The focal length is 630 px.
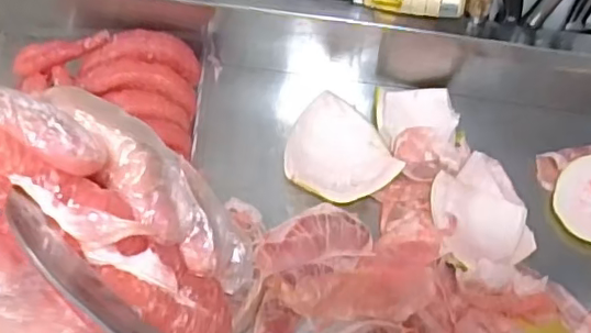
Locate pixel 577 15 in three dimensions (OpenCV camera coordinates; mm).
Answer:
(247, -132, 548)

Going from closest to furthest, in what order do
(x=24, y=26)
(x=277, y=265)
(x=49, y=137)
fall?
(x=49, y=137)
(x=277, y=265)
(x=24, y=26)

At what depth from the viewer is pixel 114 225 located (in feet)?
0.507

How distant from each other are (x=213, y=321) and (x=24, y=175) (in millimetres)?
72

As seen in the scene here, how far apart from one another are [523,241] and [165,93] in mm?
344

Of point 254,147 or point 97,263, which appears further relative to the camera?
point 254,147

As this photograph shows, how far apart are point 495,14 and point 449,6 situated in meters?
0.059

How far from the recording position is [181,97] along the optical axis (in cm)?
57.8

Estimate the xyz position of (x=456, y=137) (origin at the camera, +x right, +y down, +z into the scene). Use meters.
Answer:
(0.156, -0.028, 0.610)

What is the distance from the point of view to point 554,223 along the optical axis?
1.945ft

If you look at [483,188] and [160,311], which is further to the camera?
[483,188]

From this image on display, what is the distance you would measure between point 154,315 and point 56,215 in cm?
3.8

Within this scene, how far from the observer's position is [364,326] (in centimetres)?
52.3

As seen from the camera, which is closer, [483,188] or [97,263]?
[97,263]

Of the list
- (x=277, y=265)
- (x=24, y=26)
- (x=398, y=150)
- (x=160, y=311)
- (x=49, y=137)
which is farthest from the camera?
(x=24, y=26)

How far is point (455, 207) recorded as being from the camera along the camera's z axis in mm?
571

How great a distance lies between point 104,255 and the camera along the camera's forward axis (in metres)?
0.161

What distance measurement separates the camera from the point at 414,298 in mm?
536

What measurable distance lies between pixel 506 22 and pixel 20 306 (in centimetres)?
51.1

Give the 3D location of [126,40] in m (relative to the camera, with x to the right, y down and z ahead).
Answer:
(-0.157, -0.118, 0.584)

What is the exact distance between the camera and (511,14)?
0.555 meters

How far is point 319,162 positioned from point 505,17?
21.3cm

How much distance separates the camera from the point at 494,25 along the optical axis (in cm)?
56.9
